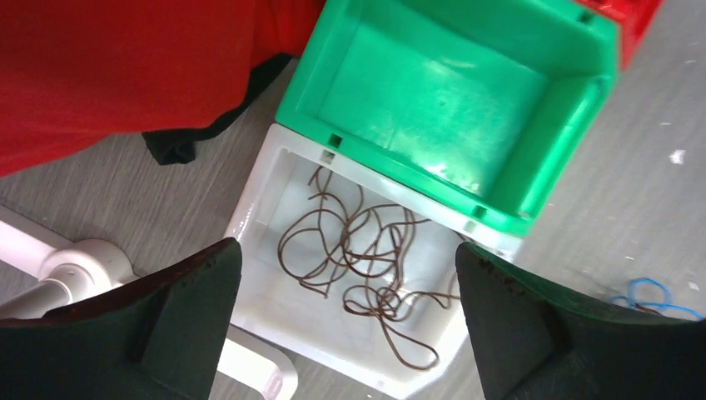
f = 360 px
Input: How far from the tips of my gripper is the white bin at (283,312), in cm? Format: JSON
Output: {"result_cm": 11.1}
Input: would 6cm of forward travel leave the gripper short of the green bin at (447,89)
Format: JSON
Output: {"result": true}
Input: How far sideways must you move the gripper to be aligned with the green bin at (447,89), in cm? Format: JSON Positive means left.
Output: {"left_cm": -7.2}
